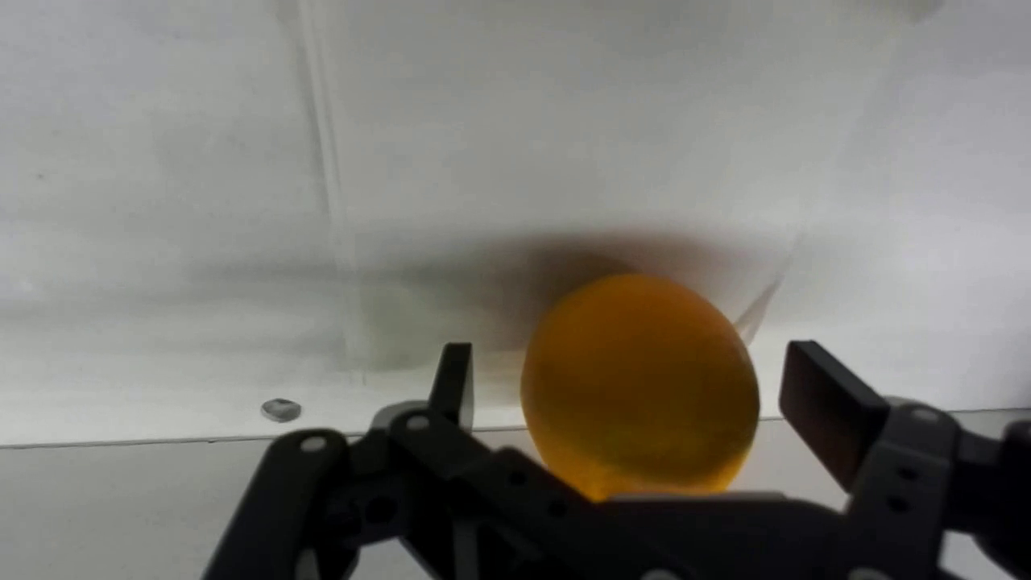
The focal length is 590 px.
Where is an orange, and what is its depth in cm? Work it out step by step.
Location: (639, 375)
Edges: (521, 393), (755, 377)
Apparent size = sqrt((755 - 521)^2 + (393 - 377)^2) = 235 px
Real size ≈ 6.1 cm
Depth = focal length * real size / apparent size = 590 * 6.1 / 235 = 15.3 cm
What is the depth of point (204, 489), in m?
0.190
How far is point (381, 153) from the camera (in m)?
0.137
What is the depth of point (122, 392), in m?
0.183
